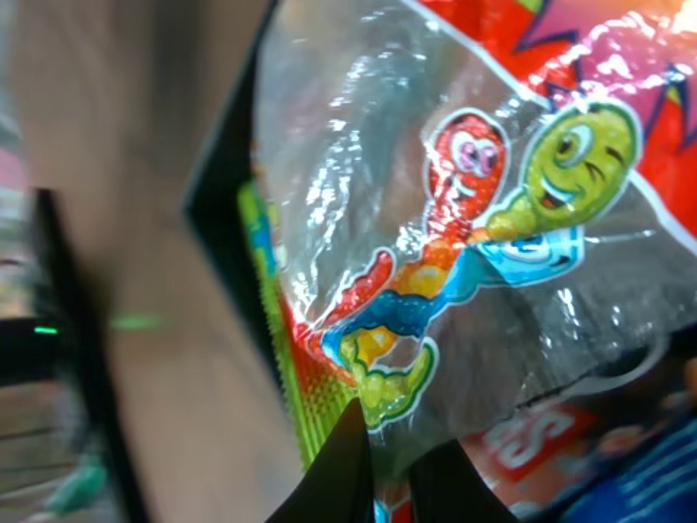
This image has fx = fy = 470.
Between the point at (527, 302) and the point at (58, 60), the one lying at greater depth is the point at (58, 60).
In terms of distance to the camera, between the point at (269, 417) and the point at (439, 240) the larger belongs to the point at (269, 417).
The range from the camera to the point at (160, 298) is 41 centimetres.
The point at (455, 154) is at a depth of 8 centimetres.
